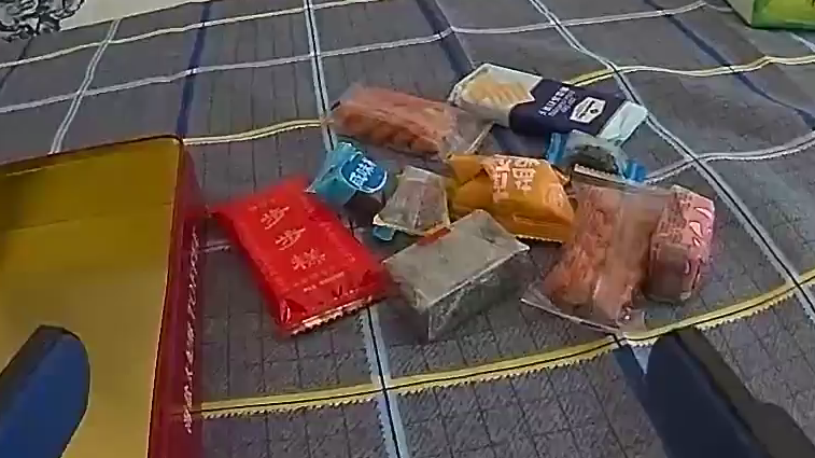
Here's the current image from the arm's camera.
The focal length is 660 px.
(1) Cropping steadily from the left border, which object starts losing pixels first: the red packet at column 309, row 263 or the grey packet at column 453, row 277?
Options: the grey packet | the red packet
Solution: the red packet
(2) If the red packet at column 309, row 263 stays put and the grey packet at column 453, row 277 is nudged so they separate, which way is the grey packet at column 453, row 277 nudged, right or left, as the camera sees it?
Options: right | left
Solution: right
